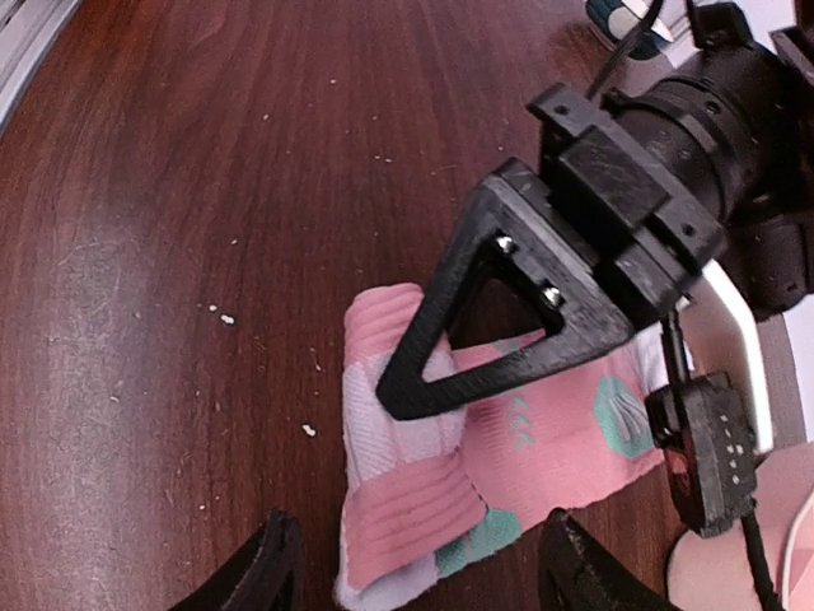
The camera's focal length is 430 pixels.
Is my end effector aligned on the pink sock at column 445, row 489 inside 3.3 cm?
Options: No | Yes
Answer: Yes
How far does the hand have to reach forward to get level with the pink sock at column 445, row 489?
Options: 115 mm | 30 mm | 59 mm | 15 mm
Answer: 30 mm
